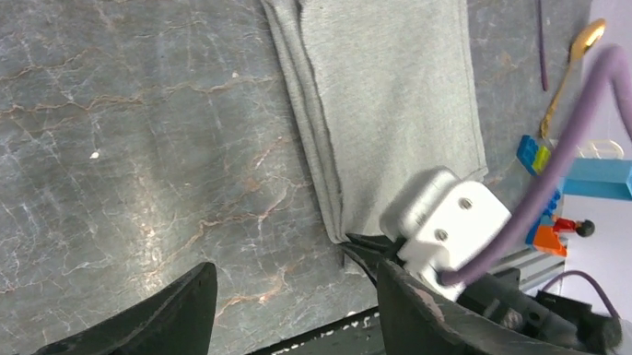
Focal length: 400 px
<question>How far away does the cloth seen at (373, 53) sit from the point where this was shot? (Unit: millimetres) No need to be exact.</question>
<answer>349</answer>
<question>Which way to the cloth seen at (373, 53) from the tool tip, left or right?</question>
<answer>right</answer>
